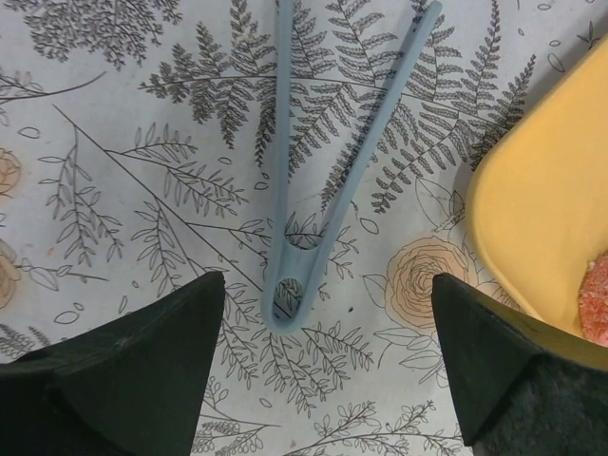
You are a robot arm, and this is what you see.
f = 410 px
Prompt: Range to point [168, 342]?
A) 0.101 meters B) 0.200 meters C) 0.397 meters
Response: A

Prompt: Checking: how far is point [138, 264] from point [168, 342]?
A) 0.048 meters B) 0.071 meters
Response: B

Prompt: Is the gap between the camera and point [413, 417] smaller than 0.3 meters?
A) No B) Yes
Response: B

